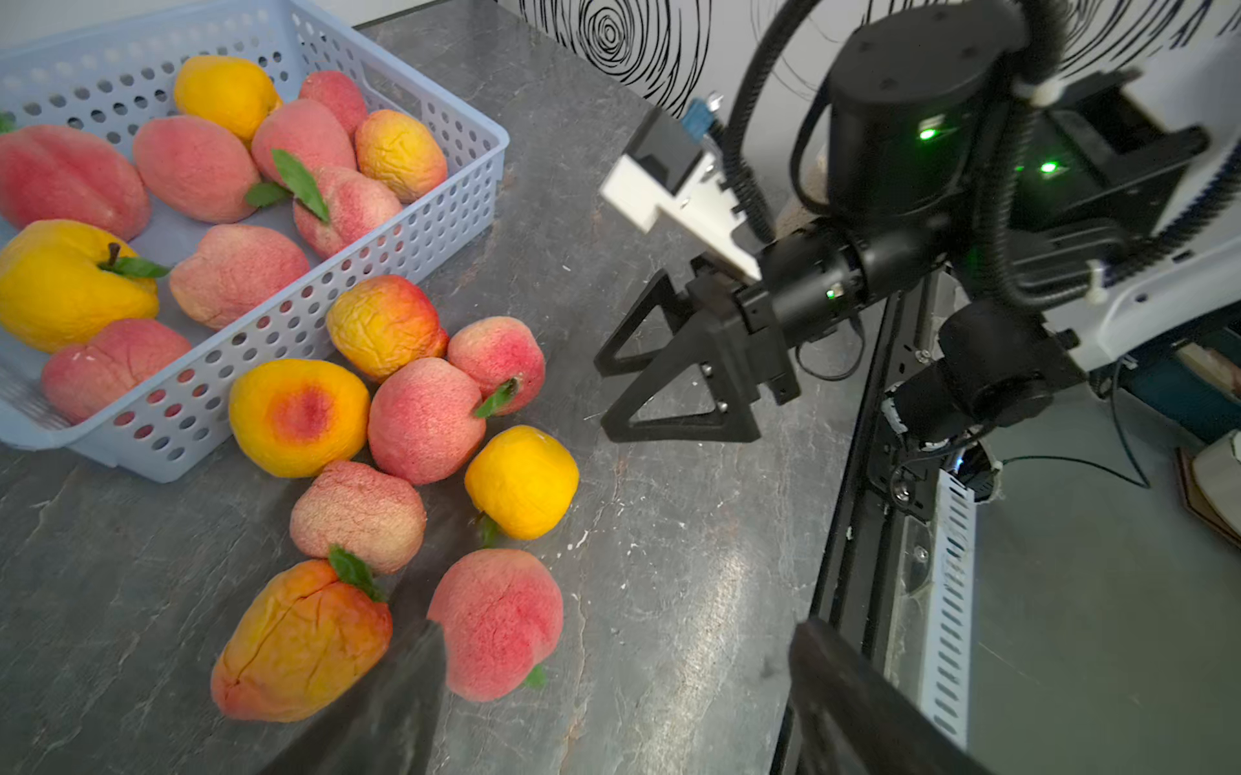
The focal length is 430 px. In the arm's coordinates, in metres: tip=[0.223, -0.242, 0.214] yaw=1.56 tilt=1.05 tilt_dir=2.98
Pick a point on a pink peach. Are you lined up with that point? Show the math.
Pink peach: at (114, 364)
Where the gripper would land if lowered vertically: (537, 663)
Offset right in the picture ≈ -0.238 m
Offset up in the picture ≈ 0.127 m
Picture right, in the arm's axes = (cos(yaw), sin(yaw)) = (cos(1.56), sin(1.56)) = (0.011, 1.000)
Picture up, in the arm's axes = (-sin(yaw), cos(yaw)) = (-1.000, 0.011)
Move = offset right × picture right + offset up × picture up = -0.238 × (0.011, 1.000) + 0.127 × (-1.000, 0.011) = (-0.130, -0.237) m
Target = tip + move = (0.223, -0.242) + (-0.130, -0.237) = (0.093, -0.479) m
Length of the move = √((-0.130)² + (-0.237)²) = 0.270 m
Lined up (within 0.02 m)? 0.270 ≥ 0.02, so no
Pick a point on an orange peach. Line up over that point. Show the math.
Orange peach: at (243, 262)
Where the gripper would land if lowered vertically: (537, 663)
Offset right in the picture ≈ -0.205 m
Offset up in the picture ≈ 0.202 m
Picture right, in the arm's axes = (cos(yaw), sin(yaw)) = (cos(1.56), sin(1.56)) = (0.011, 1.000)
Picture up, in the arm's axes = (-sin(yaw), cos(yaw)) = (-1.000, 0.011)
Move = offset right × picture right + offset up × picture up = -0.205 × (0.011, 1.000) + 0.202 × (-1.000, 0.011) = (-0.204, -0.203) m
Target = tip + move = (0.223, -0.242) + (-0.204, -0.203) = (0.019, -0.445) m
Length of the move = √((-0.204)² + (-0.203)²) = 0.288 m
Lined up before moving (within 0.02 m)? 0.288 ≥ 0.02, so no
